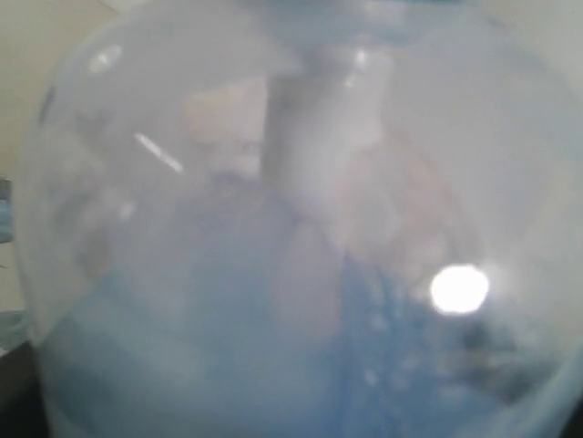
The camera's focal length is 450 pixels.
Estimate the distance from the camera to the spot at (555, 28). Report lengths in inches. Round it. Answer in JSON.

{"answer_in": 12}

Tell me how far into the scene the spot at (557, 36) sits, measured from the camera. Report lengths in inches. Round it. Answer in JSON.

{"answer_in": 12}

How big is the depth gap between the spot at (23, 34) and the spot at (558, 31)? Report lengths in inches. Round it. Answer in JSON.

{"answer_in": 8}

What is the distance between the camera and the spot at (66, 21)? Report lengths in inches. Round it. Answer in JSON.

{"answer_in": 22}

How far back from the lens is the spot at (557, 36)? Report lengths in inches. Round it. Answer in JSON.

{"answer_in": 12}

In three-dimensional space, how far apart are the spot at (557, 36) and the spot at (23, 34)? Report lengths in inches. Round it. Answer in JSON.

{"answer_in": 20}

